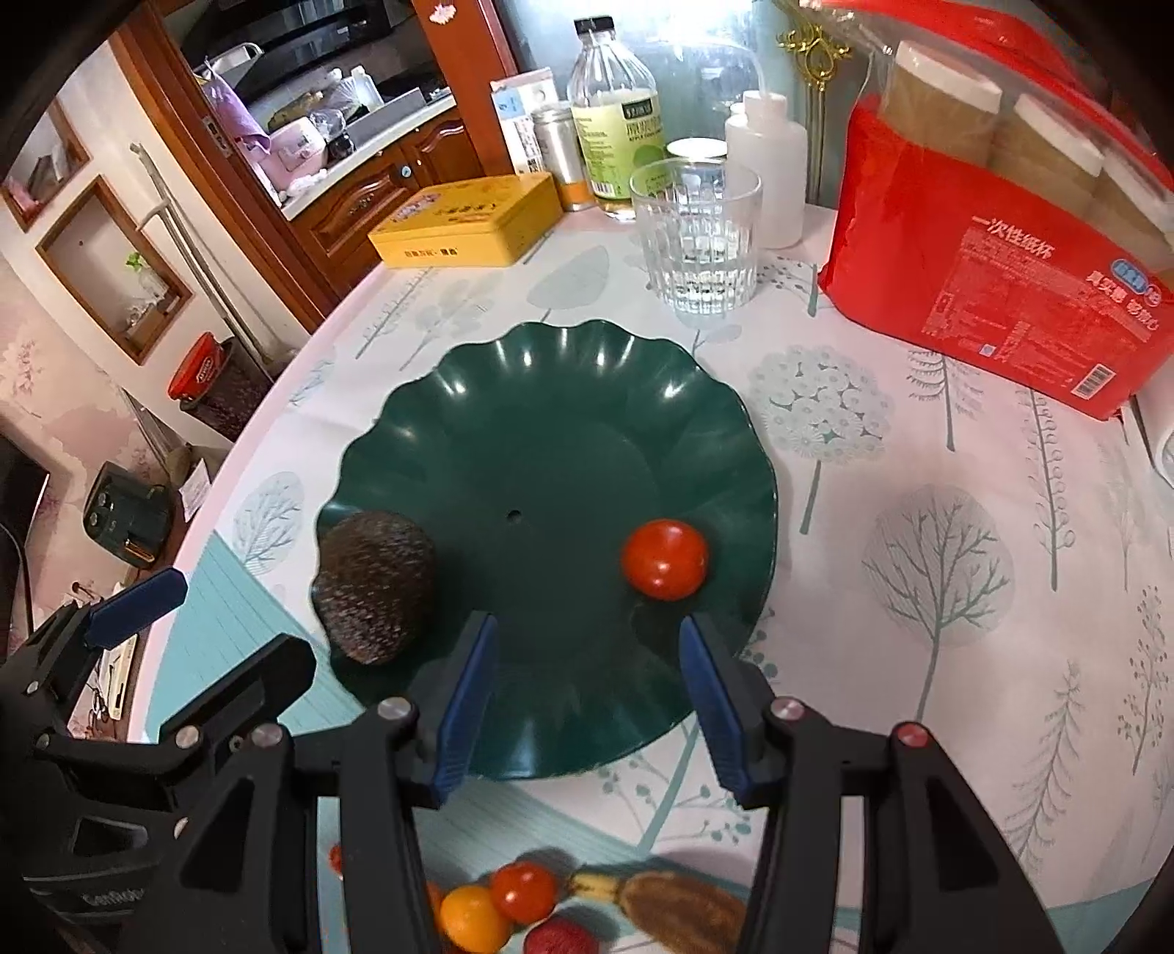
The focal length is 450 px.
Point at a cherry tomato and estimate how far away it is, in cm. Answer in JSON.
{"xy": [666, 555], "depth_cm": 17.4}
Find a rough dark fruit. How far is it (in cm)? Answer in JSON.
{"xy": [373, 591], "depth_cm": 16.8}
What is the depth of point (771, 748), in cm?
7.0
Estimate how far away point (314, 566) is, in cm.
25.0
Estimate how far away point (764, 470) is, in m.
0.186
